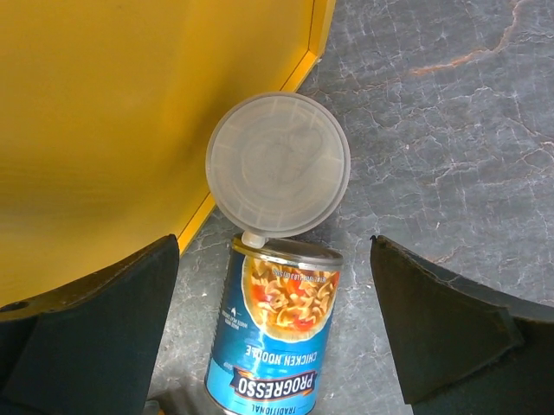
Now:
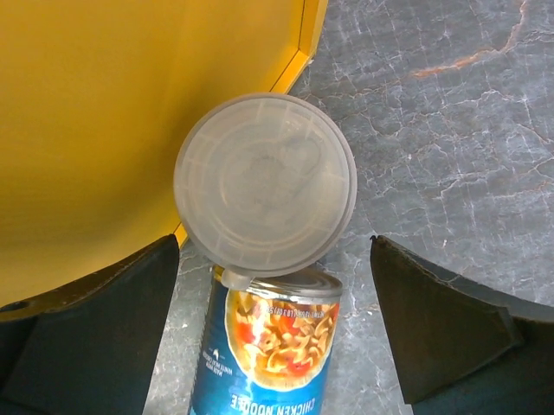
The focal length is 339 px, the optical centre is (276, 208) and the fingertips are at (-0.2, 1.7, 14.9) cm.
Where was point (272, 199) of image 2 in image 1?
[283, 176]
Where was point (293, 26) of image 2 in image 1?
[303, 29]
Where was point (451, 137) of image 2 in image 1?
[446, 129]
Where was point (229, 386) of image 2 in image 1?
[245, 337]
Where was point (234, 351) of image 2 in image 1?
[249, 308]
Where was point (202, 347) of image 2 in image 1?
[220, 310]
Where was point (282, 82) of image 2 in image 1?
[293, 79]
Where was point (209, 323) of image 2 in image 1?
[228, 287]
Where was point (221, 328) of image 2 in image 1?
[238, 290]
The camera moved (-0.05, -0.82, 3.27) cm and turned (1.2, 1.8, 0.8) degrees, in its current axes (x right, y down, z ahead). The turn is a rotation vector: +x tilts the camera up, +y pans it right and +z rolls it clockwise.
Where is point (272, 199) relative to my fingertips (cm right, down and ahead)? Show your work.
In image 1: (283, 176)
Lens distortion: small
Corrected for the turn = (283, 176) rotated by (-1.2, -1.8, -0.8) degrees = (272, 183)
Parallax in y = 183 - 199 = -16 px
Pixels from centre = 183 - 208 = -25 px
Depth = (focal length × move down - pixels from centre × move ahead) / parallax = (339 × (-0.82) - (-25) × 3.27) / (-16) = (-277.98 - (-81.75)) / (-16) = -196.23 / (-16) = 12.3 cm
Right of the camera = (x - centre x) × depth / focal length = (272 - 276) × 12.3 / 339 = -0.1 cm
Down from the camera = (y - centre y) × depth / focal length = (199 - 208) × 12.3 / 339 = -0.3 cm
From the fingertips = (right, down, depth) - fingertips = (-0.1, -0.3, 12.3) - (-0.2, 1.7, 14.9) = (0.1, -2.0, -2.6) cm
Between the fingers? no
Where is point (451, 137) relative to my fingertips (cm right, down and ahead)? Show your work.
In image 1: (446, 129)
Lens distortion: small
Corrected for the turn = (446, 129) rotated by (-1.2, -1.8, -0.8) degrees = (431, 135)
Parallax in x = 431 - 451 = -20 px
Pixels from centre = 431 - 276 = 155 px
Depth = (focal length × move right - pixels from centre × move ahead) / parallax = (339 × (-0.05) - 155 × 3.27) / (-20) = (-16.95 - 506.85) / (-20) = -523.8 / (-20) = 26.2 cm
Right of the camera = (x - centre x) × depth / focal length = (451 - 276) × 26.2 / 339 = 13.5 cm
Down from the camera = (y - centre y) × depth / focal length = (137 - 208) × 26.2 / 339 = -5.5 cm
From the fingertips = (right, down, depth) - fingertips = (13.5, -5.5, 26.2) - (-0.2, 1.7, 14.9) = (13.7, -7.2, 11.3) cm
Between the fingers? no
